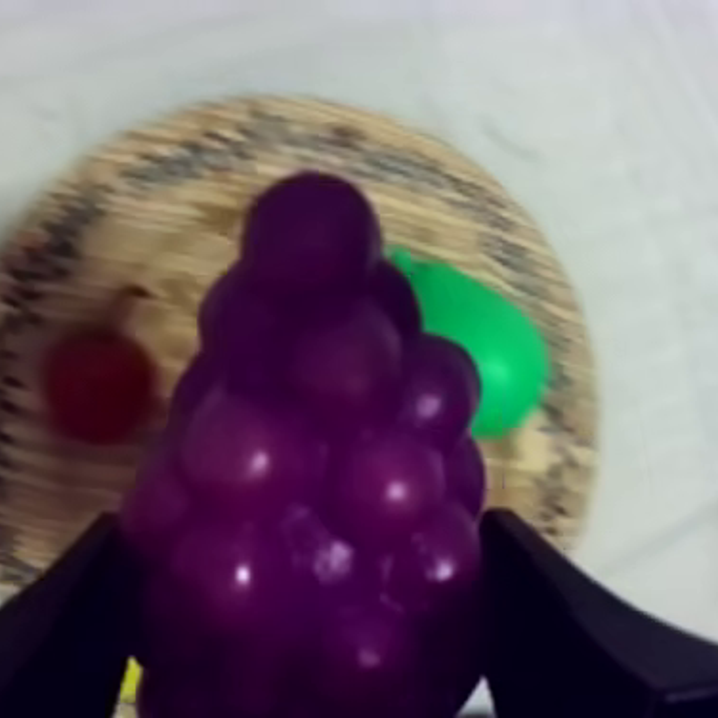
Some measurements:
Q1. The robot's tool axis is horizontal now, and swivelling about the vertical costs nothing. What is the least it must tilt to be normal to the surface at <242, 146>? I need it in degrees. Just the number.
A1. 83

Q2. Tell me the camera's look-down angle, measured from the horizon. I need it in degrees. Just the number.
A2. 74

